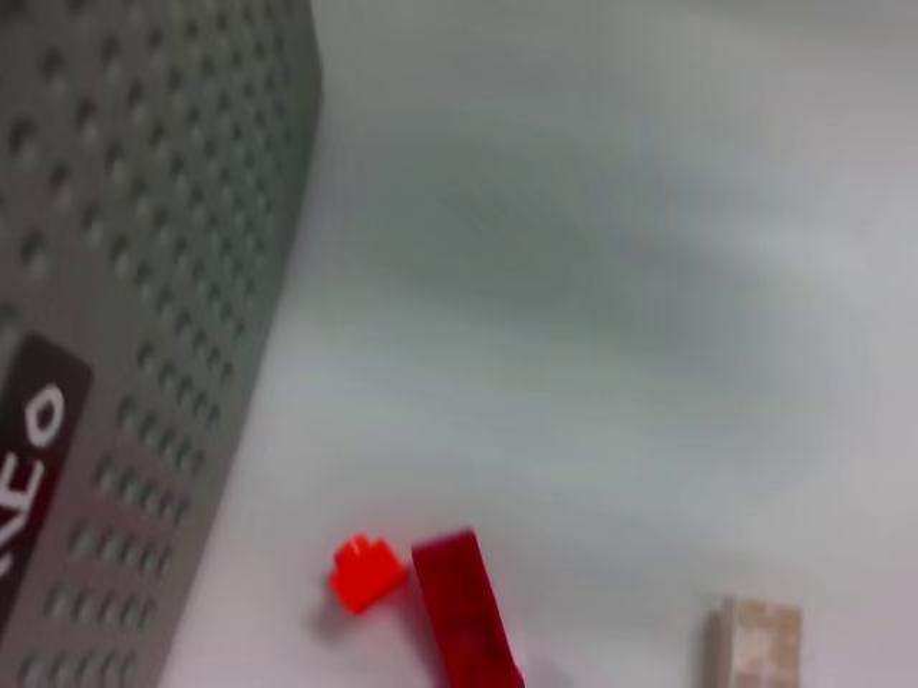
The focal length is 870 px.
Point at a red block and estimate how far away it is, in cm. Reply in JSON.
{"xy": [461, 602], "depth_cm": 20.2}
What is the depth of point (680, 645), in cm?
20.5
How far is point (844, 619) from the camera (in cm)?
20.6
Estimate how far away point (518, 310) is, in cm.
23.1
